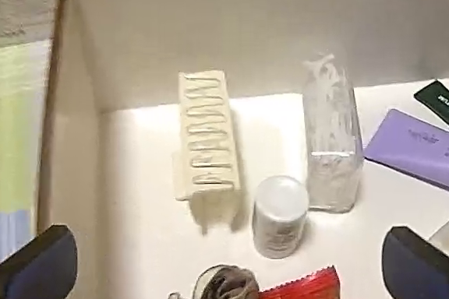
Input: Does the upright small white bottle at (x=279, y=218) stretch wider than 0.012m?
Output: yes
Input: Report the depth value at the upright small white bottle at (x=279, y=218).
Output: 0.278m
